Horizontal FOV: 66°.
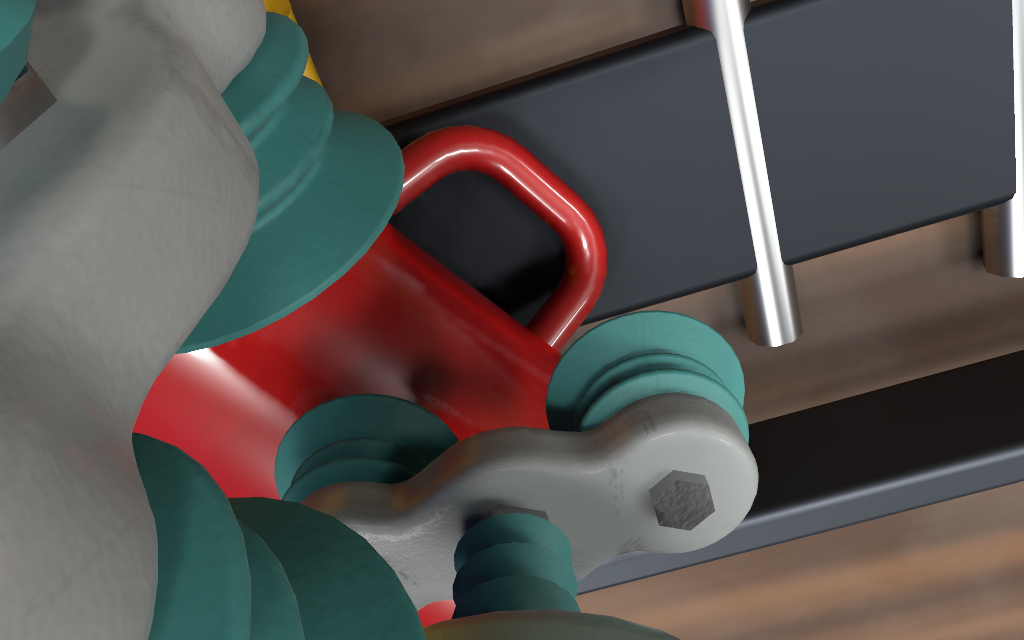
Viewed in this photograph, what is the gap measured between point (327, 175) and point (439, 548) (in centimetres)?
6.2

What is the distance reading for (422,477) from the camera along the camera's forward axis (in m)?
0.113

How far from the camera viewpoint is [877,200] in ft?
0.686

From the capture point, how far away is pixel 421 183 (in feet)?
0.605

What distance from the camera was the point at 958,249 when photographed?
0.763ft

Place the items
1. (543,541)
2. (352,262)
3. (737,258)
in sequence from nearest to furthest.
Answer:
(352,262) < (543,541) < (737,258)

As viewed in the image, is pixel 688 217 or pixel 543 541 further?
pixel 688 217

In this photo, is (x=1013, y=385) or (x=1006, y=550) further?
(x=1006, y=550)

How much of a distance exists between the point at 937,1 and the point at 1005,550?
202 mm

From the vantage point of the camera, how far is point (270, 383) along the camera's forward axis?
0.466 ft

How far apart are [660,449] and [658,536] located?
0.015 m

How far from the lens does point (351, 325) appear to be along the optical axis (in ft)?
0.487

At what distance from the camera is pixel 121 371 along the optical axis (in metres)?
0.035

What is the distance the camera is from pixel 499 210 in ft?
0.677

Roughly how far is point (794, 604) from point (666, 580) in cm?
5.1

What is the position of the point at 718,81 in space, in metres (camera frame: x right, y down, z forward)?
(0.051, -0.059, 0.194)

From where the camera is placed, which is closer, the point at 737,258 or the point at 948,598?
the point at 737,258

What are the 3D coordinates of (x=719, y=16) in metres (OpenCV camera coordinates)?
(0.049, -0.072, 0.187)

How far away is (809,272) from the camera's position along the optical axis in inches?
9.21

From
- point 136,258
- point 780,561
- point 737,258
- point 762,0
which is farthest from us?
point 780,561

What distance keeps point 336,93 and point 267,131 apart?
15.2 centimetres

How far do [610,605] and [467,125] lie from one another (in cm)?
18.7

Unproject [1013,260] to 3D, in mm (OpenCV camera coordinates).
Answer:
(139, -17, 219)
